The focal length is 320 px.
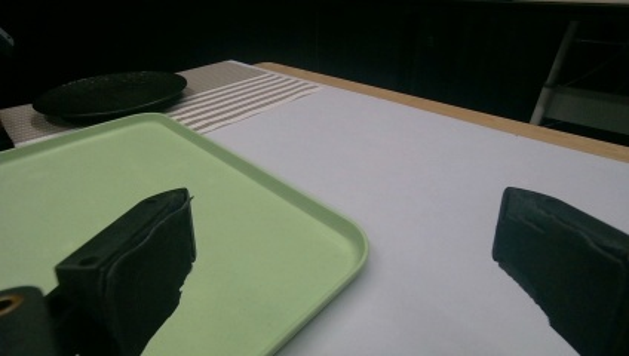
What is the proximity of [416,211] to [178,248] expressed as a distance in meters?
0.229

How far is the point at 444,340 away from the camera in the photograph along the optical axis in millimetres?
177

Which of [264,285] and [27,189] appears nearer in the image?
[264,285]

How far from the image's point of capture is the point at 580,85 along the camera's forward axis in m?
1.408

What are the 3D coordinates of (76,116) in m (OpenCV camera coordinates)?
(-0.310, -0.080, 0.417)

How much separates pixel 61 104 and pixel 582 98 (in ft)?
5.854

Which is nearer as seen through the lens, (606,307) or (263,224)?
(606,307)

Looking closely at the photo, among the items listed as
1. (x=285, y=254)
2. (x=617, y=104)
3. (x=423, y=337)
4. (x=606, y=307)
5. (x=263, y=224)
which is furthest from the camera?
(x=617, y=104)

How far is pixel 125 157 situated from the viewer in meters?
0.348

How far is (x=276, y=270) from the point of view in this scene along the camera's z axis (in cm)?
21.6

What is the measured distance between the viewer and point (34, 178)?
31.6cm

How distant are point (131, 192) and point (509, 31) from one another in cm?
155.4

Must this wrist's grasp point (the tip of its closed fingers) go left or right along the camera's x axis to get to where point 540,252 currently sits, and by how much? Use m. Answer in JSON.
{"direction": "right", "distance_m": 0.044}

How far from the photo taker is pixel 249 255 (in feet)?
0.744

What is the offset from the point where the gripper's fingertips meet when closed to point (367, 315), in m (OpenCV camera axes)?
(0.023, 0.075, 0.078)

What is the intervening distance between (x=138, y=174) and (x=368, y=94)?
1.187ft

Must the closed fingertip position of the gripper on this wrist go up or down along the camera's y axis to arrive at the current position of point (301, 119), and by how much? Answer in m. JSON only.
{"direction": "up", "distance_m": 0.085}

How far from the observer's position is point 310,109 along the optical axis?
46.8 centimetres

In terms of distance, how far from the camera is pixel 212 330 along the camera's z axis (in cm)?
18.1

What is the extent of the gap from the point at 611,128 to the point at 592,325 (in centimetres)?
179.0

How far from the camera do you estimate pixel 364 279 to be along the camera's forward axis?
0.213 meters

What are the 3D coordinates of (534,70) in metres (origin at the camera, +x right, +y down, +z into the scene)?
(0.950, -0.461, 1.377)

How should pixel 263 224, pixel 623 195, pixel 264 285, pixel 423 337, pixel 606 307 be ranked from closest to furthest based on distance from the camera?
pixel 606 307, pixel 423 337, pixel 264 285, pixel 263 224, pixel 623 195

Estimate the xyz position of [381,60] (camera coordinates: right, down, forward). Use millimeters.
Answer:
(317, -549, 1503)

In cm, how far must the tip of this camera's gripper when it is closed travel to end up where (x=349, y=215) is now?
15.9

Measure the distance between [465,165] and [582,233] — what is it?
288 mm

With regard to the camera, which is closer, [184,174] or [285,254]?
[285,254]
